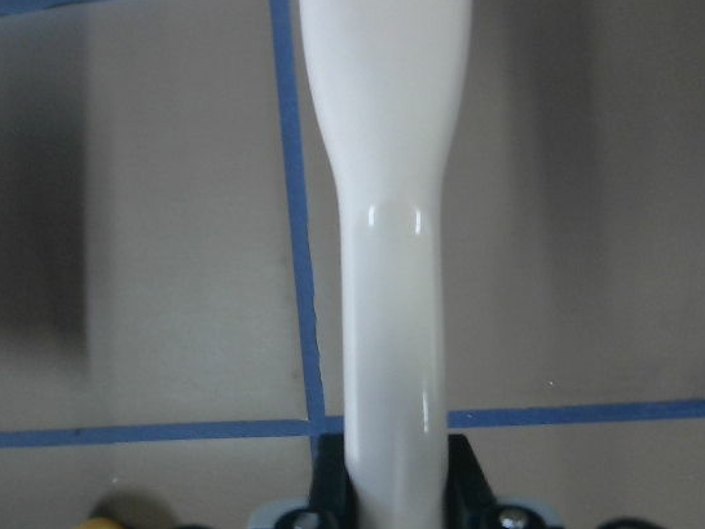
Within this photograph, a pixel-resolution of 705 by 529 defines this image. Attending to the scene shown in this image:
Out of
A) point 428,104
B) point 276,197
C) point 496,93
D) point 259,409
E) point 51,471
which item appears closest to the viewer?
point 428,104

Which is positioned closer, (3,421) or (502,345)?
(502,345)

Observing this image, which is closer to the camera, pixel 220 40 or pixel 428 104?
pixel 428 104

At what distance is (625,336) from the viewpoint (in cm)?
30.1

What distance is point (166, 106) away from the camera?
305 millimetres

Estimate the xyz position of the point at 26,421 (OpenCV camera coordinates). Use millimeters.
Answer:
(-189, 91, 347)

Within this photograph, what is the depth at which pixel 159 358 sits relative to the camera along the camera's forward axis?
1.086 ft

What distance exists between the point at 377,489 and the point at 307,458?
224mm

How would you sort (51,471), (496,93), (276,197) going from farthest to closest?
(51,471), (276,197), (496,93)

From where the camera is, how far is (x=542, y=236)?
0.297 metres

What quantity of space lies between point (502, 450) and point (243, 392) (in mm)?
142

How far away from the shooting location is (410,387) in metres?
0.119

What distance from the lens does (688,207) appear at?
28.7cm

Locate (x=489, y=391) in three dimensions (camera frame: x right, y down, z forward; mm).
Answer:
(72, 66, 314)

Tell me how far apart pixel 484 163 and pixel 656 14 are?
0.102 meters

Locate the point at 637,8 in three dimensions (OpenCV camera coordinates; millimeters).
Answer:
(132, -119, 273)

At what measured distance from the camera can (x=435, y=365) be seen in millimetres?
122

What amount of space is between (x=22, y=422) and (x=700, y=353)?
371mm

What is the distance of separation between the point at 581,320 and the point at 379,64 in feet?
0.747

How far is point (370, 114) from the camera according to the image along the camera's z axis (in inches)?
4.56

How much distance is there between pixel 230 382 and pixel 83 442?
0.097 meters

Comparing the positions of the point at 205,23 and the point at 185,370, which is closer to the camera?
the point at 205,23

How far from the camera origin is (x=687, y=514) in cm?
31.4
